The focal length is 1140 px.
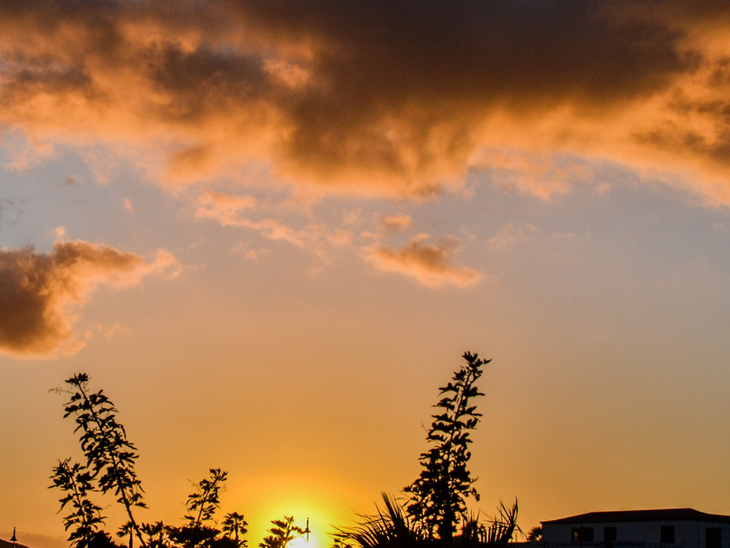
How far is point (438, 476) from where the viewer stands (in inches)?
467

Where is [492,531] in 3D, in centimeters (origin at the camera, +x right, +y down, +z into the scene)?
(137, 279, 1251)

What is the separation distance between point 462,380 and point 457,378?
5cm

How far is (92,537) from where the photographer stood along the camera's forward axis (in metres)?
11.6

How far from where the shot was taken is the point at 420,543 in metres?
12.1

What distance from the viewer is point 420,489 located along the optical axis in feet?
39.2

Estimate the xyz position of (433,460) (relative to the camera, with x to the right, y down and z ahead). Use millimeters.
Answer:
(707, 1935, 11895)

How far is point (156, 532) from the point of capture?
12047mm

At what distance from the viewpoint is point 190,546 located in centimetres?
1247

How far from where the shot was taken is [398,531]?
40.0ft

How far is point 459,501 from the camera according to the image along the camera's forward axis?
1200 centimetres

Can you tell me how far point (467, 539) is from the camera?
12281 millimetres

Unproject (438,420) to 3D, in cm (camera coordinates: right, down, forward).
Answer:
(77, 152, 1194)
